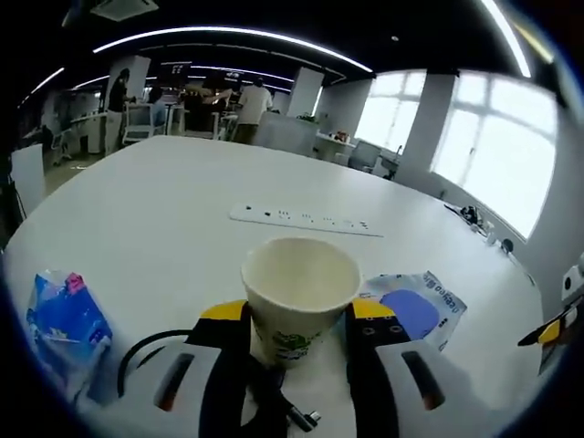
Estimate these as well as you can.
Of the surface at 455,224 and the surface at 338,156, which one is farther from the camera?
I think the surface at 338,156.
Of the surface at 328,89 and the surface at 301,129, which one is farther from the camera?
I think the surface at 328,89.
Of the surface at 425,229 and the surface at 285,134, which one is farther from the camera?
I think the surface at 285,134.
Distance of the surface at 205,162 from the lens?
It's about 1.5 feet away.
